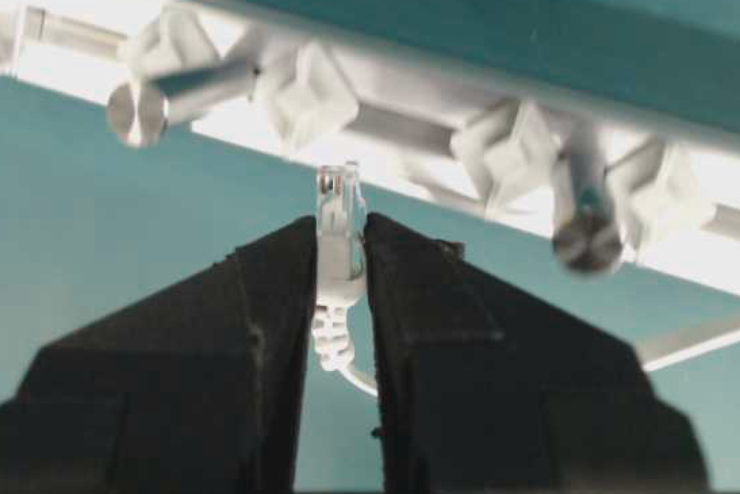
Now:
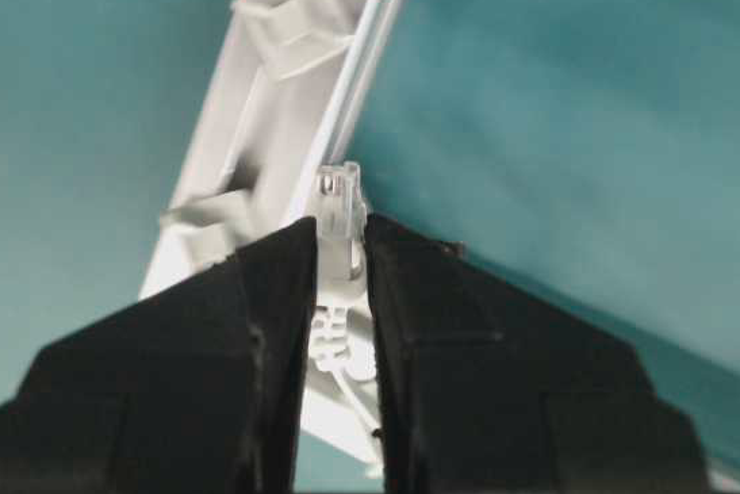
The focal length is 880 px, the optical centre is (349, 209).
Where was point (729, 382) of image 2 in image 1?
out of view
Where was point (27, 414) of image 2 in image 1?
on the gripper
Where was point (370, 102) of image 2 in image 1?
out of view
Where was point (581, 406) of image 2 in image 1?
on the gripper
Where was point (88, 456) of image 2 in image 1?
on the gripper
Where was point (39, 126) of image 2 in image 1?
out of view
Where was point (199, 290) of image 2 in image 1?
on the gripper
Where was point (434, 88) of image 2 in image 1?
out of view
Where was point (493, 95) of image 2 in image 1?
out of view
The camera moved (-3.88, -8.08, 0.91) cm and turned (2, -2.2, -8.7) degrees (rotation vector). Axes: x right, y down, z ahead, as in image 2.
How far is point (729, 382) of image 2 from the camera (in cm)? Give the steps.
Match in image 1: out of view, so can't triangulate
Depth by eye ≈ 20.9 cm
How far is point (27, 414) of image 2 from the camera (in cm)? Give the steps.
Match in image 1: it moves with the camera, so can't triangulate
Depth by eye ≈ 7.4 cm
